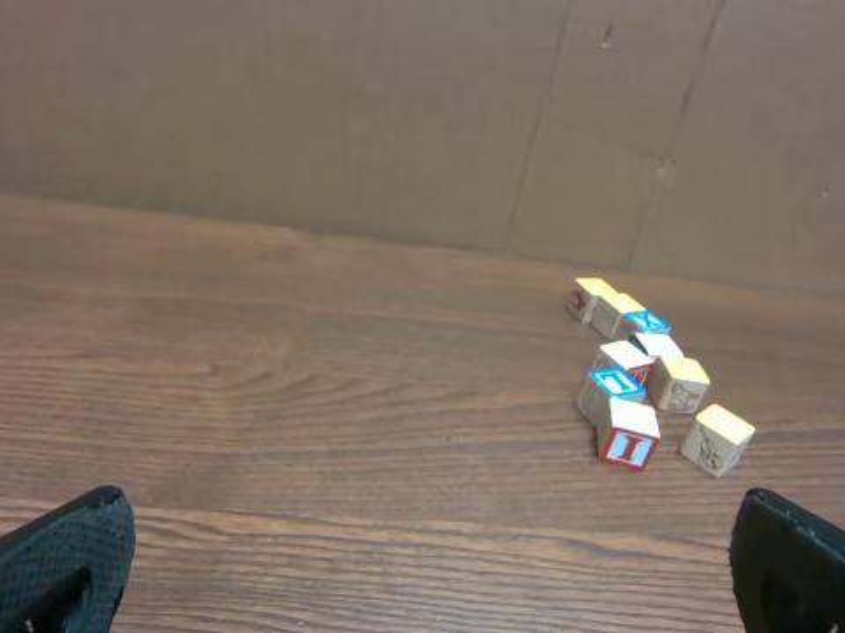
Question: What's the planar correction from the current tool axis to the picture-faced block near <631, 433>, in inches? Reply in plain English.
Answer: The in-plane displacement from the gripper axis to the picture-faced block near <631, 433> amounts to 5.0 in to the right and 5.8 in down.

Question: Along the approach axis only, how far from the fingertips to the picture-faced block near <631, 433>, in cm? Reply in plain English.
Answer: The along-axis distance from the fingertips to the picture-faced block near <631, 433> works out to 21.4 cm.

